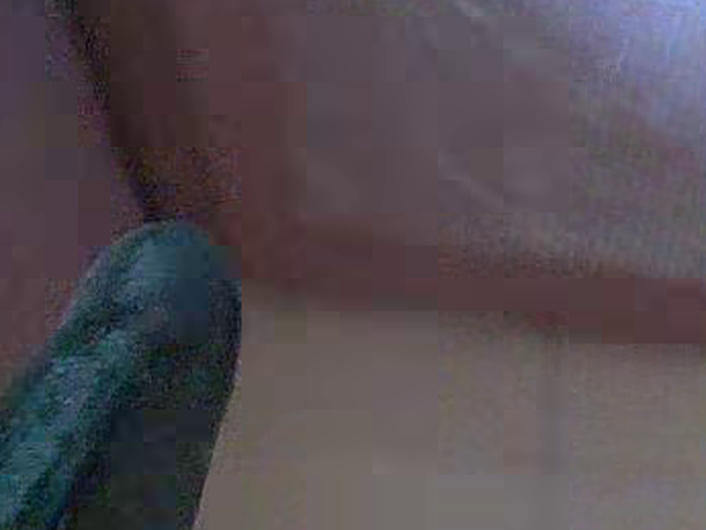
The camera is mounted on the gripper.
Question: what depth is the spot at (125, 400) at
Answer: 7.2 centimeters.

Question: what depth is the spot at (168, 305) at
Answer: 8.5 centimeters.

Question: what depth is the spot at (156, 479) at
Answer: 7.9 centimeters.

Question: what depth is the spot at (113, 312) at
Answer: 8.1 centimeters.

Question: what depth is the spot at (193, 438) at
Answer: 9.0 centimeters.

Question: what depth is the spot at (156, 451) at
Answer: 7.9 centimeters.

